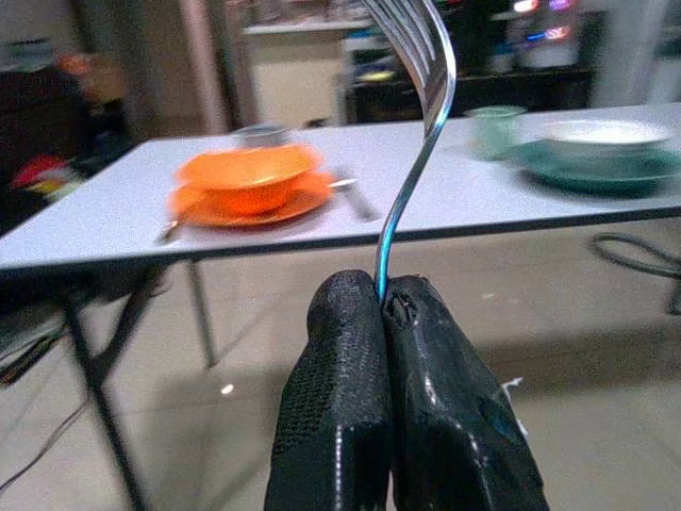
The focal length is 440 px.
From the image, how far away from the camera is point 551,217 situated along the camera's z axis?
51.4 cm

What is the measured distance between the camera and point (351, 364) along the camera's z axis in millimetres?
66

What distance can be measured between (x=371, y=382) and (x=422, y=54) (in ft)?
0.280

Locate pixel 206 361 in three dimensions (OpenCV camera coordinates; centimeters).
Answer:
(-38.6, 29.8, 124.5)

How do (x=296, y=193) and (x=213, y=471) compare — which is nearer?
(x=296, y=193)

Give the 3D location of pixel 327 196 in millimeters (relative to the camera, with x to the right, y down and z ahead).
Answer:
(-20, -81, 582)

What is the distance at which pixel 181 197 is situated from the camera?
0.553 m

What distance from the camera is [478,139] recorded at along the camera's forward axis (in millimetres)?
716

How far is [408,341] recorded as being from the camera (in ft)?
0.226

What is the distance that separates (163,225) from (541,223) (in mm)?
458

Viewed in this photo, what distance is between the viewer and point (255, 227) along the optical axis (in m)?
0.521

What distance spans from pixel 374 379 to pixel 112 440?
77.2 cm

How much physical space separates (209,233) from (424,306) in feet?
1.529

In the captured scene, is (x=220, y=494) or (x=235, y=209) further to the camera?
(x=220, y=494)

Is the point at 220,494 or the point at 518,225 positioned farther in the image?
the point at 220,494

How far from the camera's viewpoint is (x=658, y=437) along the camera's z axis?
3.286ft

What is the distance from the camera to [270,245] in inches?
19.33
